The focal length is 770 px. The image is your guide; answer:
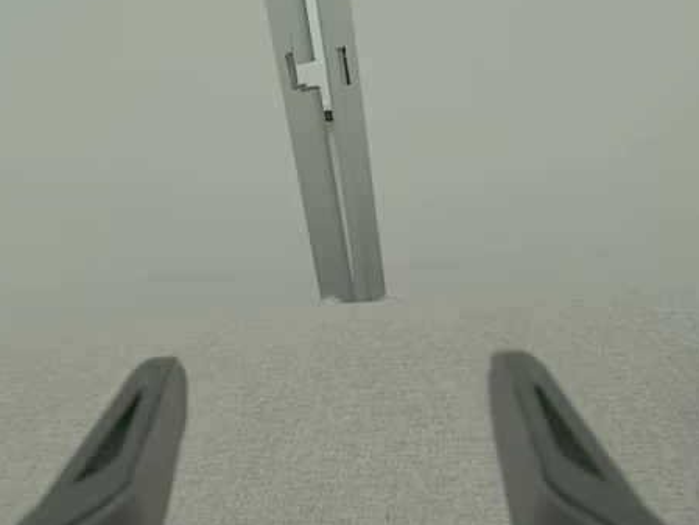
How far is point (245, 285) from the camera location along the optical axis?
869 mm

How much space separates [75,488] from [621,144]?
0.73 m

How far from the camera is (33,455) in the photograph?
0.38 metres

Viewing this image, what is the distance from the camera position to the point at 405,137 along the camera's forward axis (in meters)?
0.77

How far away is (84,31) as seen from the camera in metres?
0.79

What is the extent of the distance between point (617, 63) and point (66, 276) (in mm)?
638

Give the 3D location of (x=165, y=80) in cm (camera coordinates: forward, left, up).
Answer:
(79.3, 18.8, 18.6)

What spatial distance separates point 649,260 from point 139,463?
0.76 meters

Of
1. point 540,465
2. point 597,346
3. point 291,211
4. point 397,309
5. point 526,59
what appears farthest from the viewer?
point 291,211

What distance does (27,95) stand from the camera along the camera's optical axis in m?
0.82

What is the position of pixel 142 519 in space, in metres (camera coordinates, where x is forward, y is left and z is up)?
(0.082, 0.023, -0.029)

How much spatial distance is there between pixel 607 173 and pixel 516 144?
9.2cm

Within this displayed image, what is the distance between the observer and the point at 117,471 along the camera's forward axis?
0.274 ft

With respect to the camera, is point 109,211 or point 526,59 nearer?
point 526,59

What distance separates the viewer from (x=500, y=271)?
0.81m

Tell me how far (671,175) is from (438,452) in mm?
513

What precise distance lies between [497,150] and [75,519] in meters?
0.72

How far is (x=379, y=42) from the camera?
0.74 m

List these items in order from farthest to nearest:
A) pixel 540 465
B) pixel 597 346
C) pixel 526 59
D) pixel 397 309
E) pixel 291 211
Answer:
pixel 291 211, pixel 526 59, pixel 397 309, pixel 597 346, pixel 540 465

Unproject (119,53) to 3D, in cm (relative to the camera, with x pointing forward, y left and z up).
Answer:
(79.0, 23.5, 21.3)

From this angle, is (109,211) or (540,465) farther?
(109,211)

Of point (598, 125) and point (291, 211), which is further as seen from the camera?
point (291, 211)

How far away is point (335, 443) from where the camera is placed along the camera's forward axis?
0.35 m
